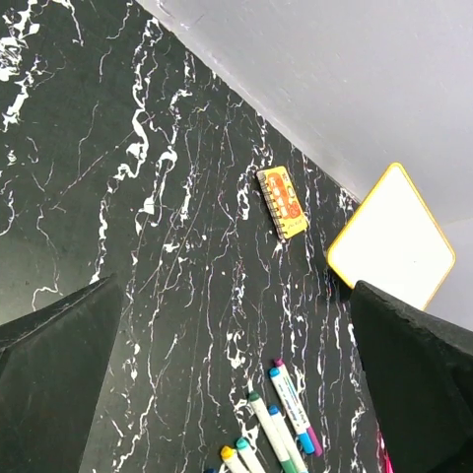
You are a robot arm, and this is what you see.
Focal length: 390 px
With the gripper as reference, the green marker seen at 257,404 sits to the right.
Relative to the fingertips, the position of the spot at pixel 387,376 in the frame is lower.
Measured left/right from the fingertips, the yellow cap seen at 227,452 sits 1.0 centimeters left.
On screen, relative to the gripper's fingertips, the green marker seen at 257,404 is lower.
